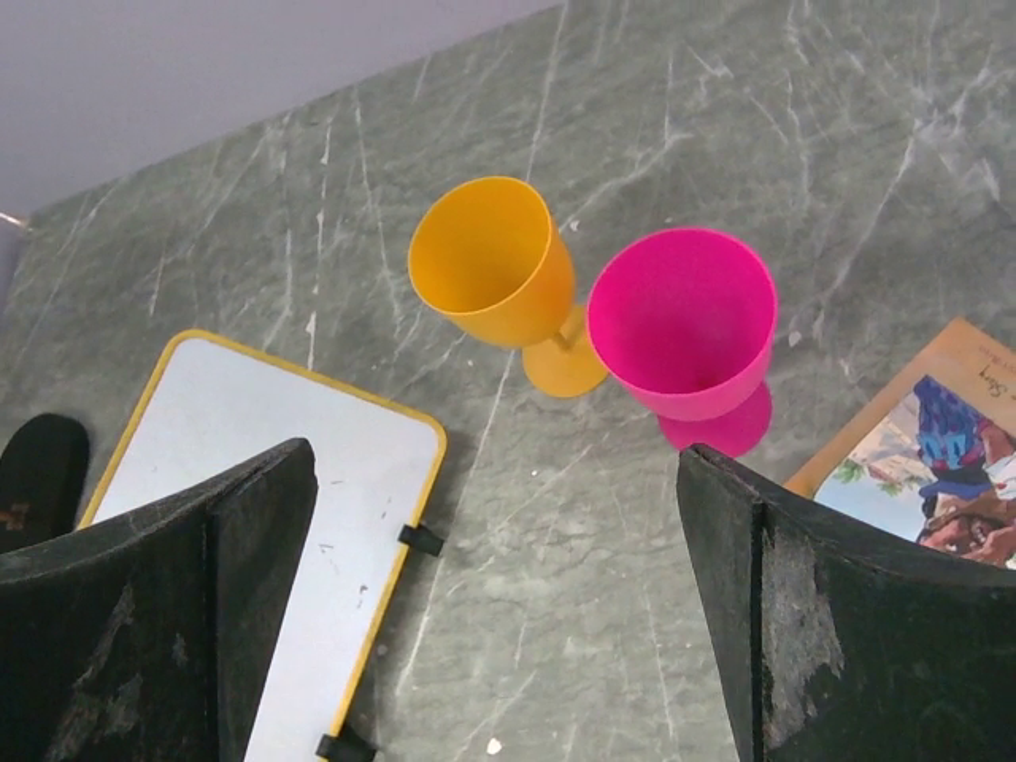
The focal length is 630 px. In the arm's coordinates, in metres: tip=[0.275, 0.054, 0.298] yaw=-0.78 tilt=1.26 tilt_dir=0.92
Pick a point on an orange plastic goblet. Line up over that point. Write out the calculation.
Orange plastic goblet: at (492, 269)
Going straight down, the gripper lands at: (689, 547)
Error right in the picture: about -0.092 m
Error up in the picture: about 0.164 m
Picture right, in the arm's axes = (cos(yaw), sin(yaw)) = (cos(-0.78), sin(-0.78)) = (0.711, -0.703)
Picture up, in the arm's axes = (-sin(yaw), cos(yaw)) = (0.703, 0.711)
Move = error right * picture right + error up * picture up = -0.092 * (0.711, -0.703) + 0.164 * (0.703, 0.711) = (0.050, 0.181) m
New position = tip + move = (0.275, 0.054) + (0.050, 0.181) = (0.325, 0.235) m
Length of the move = sqrt(0.050^2 + 0.181^2) = 0.188 m
Lined up to begin with (within 0.02 m)? 0.188 >= 0.02, so no
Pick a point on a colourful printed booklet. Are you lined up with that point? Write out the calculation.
Colourful printed booklet: at (923, 464)
Going straight down, the gripper lands at: (689, 547)
Error right in the picture: about 0.137 m
Error up in the picture: about 0.042 m
Picture right, in the arm's axes = (cos(yaw), sin(yaw)) = (cos(-0.78), sin(-0.78)) = (0.711, -0.703)
Picture up, in the arm's axes = (-sin(yaw), cos(yaw)) = (0.703, 0.711)
Move = error right * picture right + error up * picture up = 0.137 * (0.711, -0.703) + 0.042 * (0.703, 0.711) = (0.127, -0.066) m
New position = tip + move = (0.275, 0.054) + (0.127, -0.066) = (0.402, -0.012) m
Length of the move = sqrt(0.127^2 + (-0.066)^2) = 0.143 m
Lined up (within 0.02 m)? 0.143 >= 0.02, so no
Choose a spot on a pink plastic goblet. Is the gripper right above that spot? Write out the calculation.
Pink plastic goblet: at (683, 305)
Going straight down, the gripper lands at: (689, 547)
Error right in the picture: about 0.023 m
Error up in the picture: about 0.114 m
Picture right, in the arm's axes = (cos(yaw), sin(yaw)) = (cos(-0.78), sin(-0.78)) = (0.711, -0.703)
Picture up, in the arm's axes = (-sin(yaw), cos(yaw)) = (0.703, 0.711)
Move = error right * picture right + error up * picture up = 0.023 * (0.711, -0.703) + 0.114 * (0.703, 0.711) = (0.096, 0.065) m
New position = tip + move = (0.275, 0.054) + (0.096, 0.065) = (0.371, 0.119) m
Length of the move = sqrt(0.096^2 + 0.065^2) = 0.116 m
Lined up (within 0.02 m)? 0.116 >= 0.02, so no
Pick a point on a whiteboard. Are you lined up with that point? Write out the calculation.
Whiteboard: at (219, 400)
Going straight down, the gripper lands at: (689, 547)
Error right in the picture: about -0.299 m
Error up in the picture: about 0.099 m
Picture right, in the arm's axes = (cos(yaw), sin(yaw)) = (cos(-0.78), sin(-0.78)) = (0.711, -0.703)
Picture up, in the arm's axes = (-sin(yaw), cos(yaw)) = (0.703, 0.711)
Move = error right * picture right + error up * picture up = -0.299 * (0.711, -0.703) + 0.099 * (0.703, 0.711) = (-0.143, 0.281) m
New position = tip + move = (0.275, 0.054) + (-0.143, 0.281) = (0.132, 0.335) m
Length of the move = sqrt((-0.143)^2 + 0.281^2) = 0.315 m
Lined up (within 0.02 m)? 0.315 >= 0.02, so no
